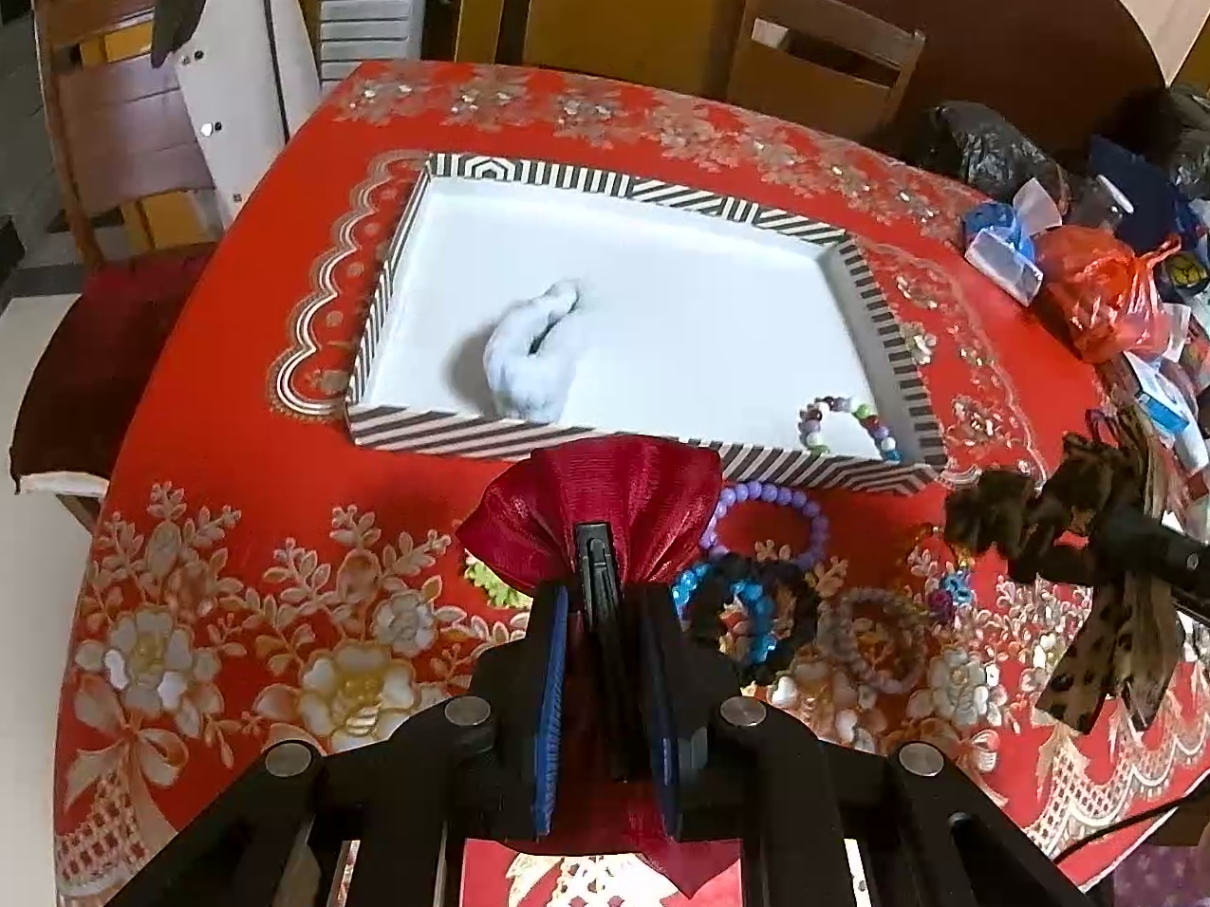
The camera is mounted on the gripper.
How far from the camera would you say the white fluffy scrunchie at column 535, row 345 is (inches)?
Its depth is about 10.7 inches.
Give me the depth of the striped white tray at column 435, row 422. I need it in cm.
That's 25.0 centimetres.
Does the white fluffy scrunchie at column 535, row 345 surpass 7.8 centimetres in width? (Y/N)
N
